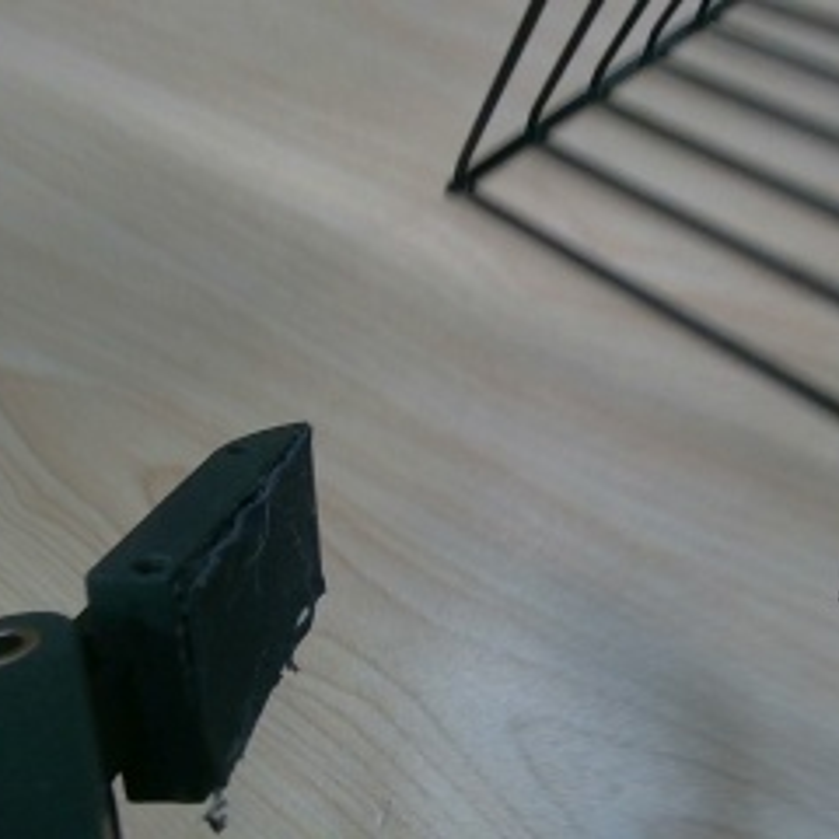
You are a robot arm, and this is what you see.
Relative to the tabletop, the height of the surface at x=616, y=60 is 0 mm.
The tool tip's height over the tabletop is 48 mm.
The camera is 144 mm above the tabletop.
